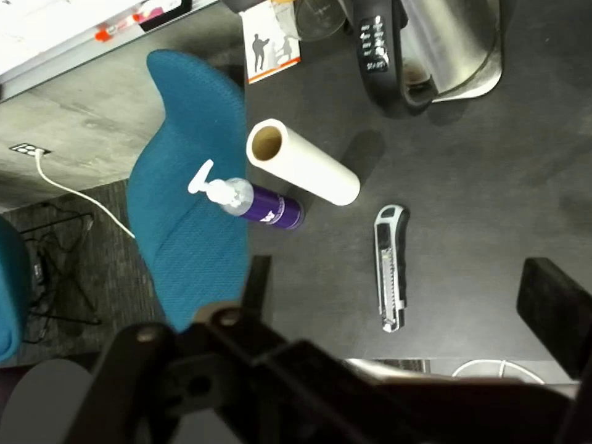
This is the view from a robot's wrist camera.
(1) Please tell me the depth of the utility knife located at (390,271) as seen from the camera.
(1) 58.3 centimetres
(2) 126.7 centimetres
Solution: 1
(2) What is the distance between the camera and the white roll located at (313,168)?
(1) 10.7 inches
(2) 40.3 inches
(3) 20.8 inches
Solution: 3
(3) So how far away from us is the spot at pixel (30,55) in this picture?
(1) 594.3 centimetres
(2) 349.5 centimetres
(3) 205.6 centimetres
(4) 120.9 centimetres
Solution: 4
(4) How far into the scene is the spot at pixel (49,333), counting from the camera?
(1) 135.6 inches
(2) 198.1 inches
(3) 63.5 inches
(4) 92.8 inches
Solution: 4
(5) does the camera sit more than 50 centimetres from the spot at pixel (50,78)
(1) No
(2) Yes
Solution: 2
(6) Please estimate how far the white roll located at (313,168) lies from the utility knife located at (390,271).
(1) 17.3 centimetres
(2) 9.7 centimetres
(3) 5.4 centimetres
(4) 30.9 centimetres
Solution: 1
